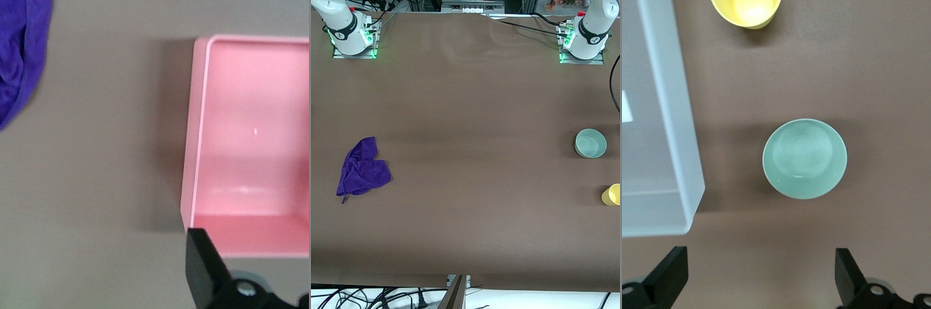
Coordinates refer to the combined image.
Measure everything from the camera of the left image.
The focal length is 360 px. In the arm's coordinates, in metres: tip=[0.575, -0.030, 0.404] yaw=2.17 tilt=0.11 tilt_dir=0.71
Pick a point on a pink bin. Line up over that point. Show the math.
Pink bin: pixel (189, 148)
Spot straight below the gripper: (94, 82)
Error right in the picture ≈ 0.146 m
Error up in the picture ≈ -0.101 m
Picture right, in the arm's axes = (cos(yaw), sin(yaw)) = (cos(2.17), sin(2.17)) = (-0.564, 0.826)
Picture up, in the arm's axes = (-sin(yaw), cos(yaw)) = (-0.826, -0.564)
Move = error right × picture right + error up × picture up = 0.146 × (-0.564, 0.826) + (-0.101) × (-0.826, -0.564) = (0.001, 0.178) m
New position = tip + move = (0.575, -0.030) + (0.001, 0.178) = (0.576, 0.148) m
Length of the move = √(0.001² + 0.178²) = 0.178 m
Lined up already (within 0.02 m)? 0.178 ≥ 0.02, so no
